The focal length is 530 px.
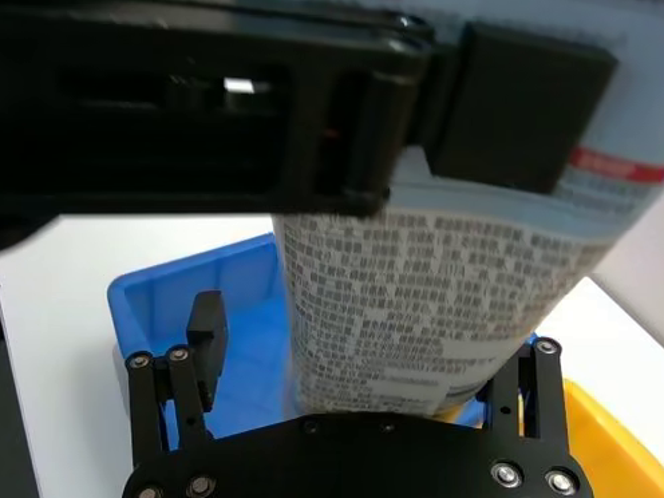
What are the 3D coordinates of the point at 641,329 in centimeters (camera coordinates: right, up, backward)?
(29.1, -7.6, -49.7)

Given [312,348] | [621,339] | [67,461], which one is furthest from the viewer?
[621,339]

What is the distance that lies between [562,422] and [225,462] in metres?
0.08

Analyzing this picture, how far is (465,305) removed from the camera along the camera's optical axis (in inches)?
3.20

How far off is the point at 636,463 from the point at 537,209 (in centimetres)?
30.0

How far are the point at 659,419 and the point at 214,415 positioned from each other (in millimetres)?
350

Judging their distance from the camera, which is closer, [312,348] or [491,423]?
[312,348]

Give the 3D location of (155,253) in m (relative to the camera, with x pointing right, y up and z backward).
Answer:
(-0.145, -0.004, -0.428)

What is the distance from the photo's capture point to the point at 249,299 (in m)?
0.39

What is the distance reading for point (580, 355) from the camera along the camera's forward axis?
0.45 metres

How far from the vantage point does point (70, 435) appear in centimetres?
31.6

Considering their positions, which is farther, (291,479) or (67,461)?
(67,461)

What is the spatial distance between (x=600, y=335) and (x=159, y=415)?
1.467 feet

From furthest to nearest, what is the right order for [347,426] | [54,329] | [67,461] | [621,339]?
[621,339], [54,329], [67,461], [347,426]

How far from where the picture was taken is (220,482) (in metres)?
0.10

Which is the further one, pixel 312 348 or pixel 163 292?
pixel 163 292

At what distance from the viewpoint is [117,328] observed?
29.3 centimetres

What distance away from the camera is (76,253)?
0.41m

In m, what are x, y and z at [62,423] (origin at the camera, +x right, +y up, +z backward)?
(-0.168, -0.109, -0.321)

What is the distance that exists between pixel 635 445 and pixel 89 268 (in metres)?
0.39

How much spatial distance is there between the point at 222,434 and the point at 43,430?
109mm

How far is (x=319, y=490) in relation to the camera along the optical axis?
0.338 ft

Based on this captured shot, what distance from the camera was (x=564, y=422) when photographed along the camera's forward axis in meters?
0.13
